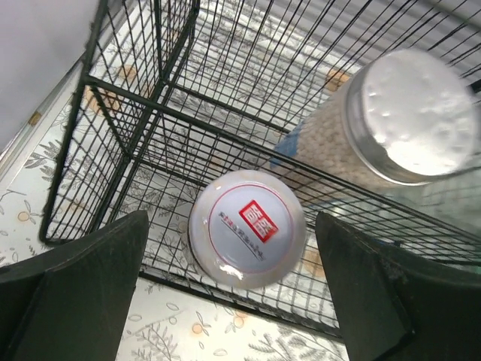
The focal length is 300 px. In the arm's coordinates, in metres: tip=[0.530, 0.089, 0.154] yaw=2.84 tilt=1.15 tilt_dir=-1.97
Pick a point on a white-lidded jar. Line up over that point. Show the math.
White-lidded jar: pixel (246, 240)
Spot straight below the gripper: (231, 218)
Gap right in the image ≈ 0.007 m
Gap up in the image ≈ -0.012 m
Image right, in the arm's axes = (cos(yaw), sin(yaw)) = (cos(2.84), sin(2.84)) = (-0.955, 0.297)
Image up, in the arm's axes = (-sin(yaw), cos(yaw)) = (-0.297, -0.955)
Move = gap right × image right + gap up × image up = 0.007 × (-0.955, 0.297) + (-0.012) × (-0.297, -0.955) = (-0.003, 0.014) m
New position = tip + move = (0.530, 0.089) + (-0.003, 0.014) = (0.527, 0.103) m
Length of the move = √((-0.003)² + 0.014²) = 0.014 m
Lined up before moving (within 0.02 m)? 0.014 < 0.02, so yes
